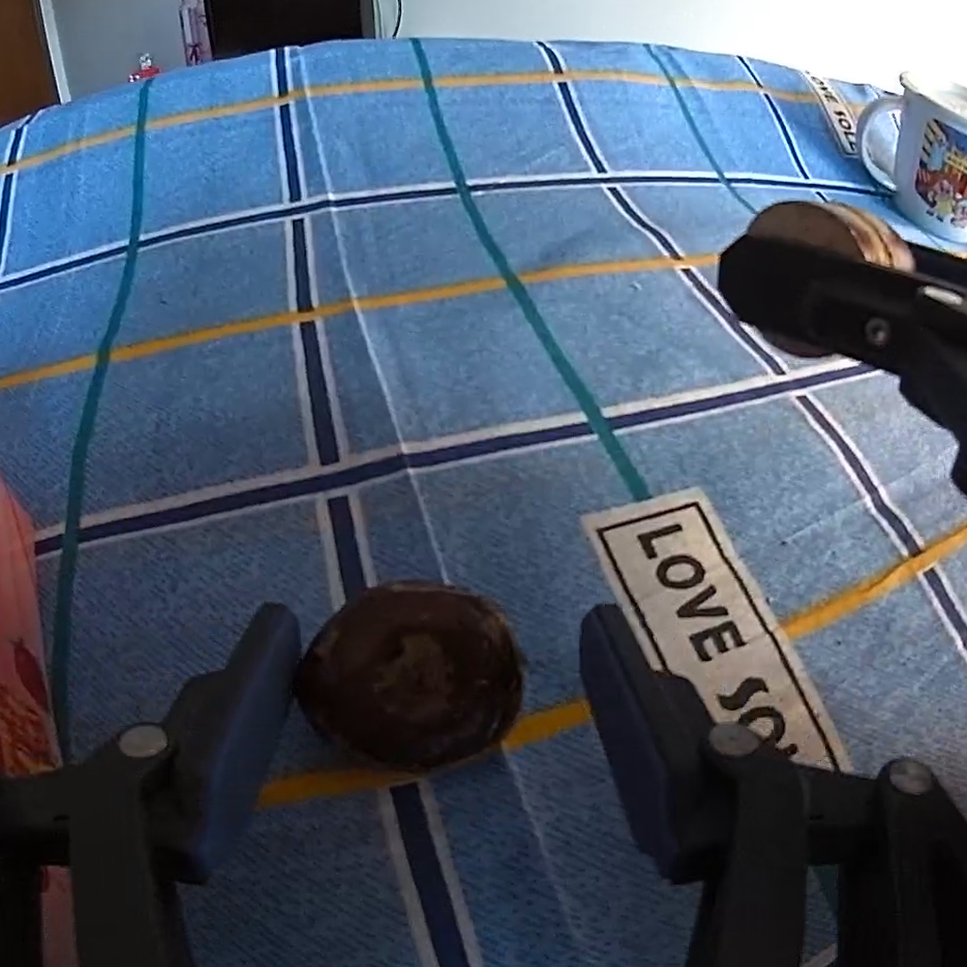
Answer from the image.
<question>What is the camera-frame offset (left/right, up/down, forward/back) of the dark round fruit at pixel (414, 677) relative to the blue checked cloth at pixel (299, 327)?</question>
<answer>Right: 4.4 cm, down: 8.5 cm, back: 10.6 cm.</answer>
<question>Is a finger opening of 3 cm too small for the dark round fruit at pixel (414, 677)? Yes or no?</question>
<answer>Yes.</answer>
